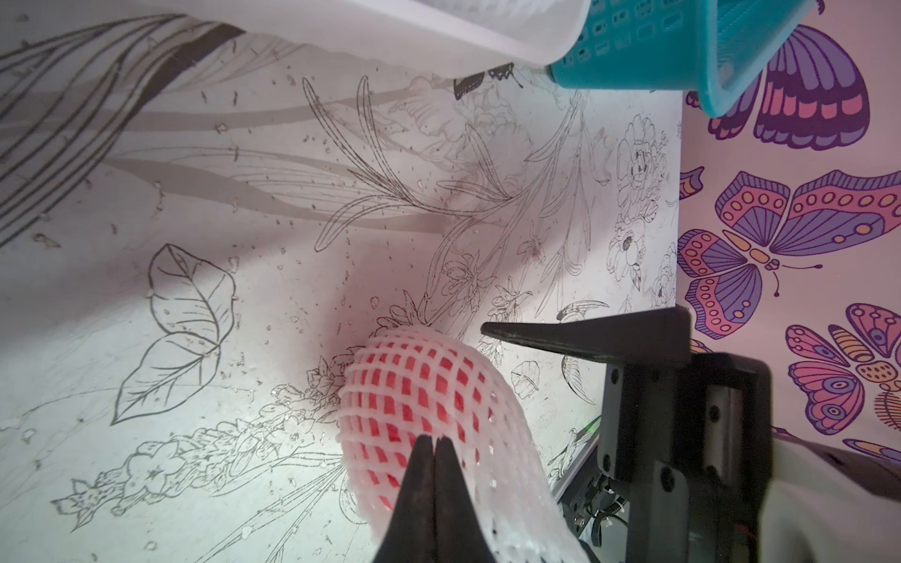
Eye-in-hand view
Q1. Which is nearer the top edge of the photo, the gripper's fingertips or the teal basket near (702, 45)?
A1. The teal basket near (702, 45).

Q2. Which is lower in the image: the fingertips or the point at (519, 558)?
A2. The point at (519, 558).

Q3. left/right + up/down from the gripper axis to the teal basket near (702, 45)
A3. 127 millimetres right; 112 millimetres up.

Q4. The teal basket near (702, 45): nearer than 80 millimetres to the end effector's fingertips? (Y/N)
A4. N.

